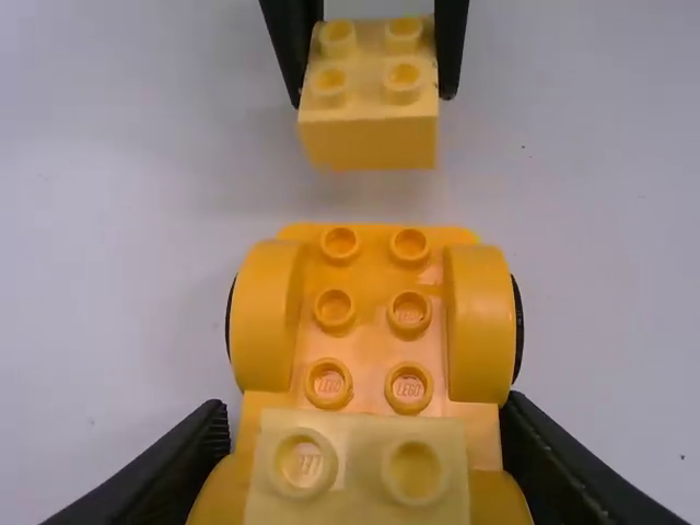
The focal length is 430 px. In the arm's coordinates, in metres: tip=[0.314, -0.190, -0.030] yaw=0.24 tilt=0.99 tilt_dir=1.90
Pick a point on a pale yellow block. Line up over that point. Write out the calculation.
Pale yellow block: at (356, 481)
Spot straight below the gripper: (361, 421)
Gap right in the picture ≈ 0.002 m
Gap up in the picture ≈ -0.014 m
Picture right, in the arm's axes = (cos(yaw), sin(yaw)) = (cos(0.24), sin(0.24)) = (0.971, 0.238)
Picture up, in the arm's axes = (-sin(yaw), cos(yaw)) = (-0.238, 0.971)
Move = gap right * picture right + gap up * picture up = 0.002 * (0.971, 0.238) + (-0.014) * (-0.238, 0.971) = (0.005, -0.013) m
Goal = tip + move = (0.314, -0.190) + (0.005, -0.013) = (0.319, -0.203) m
Length of the move = sqrt(0.005^2 + (-0.013)^2) = 0.014 m
Lined up to begin with (within 0.02 m)? 0.014 < 0.02, so yes
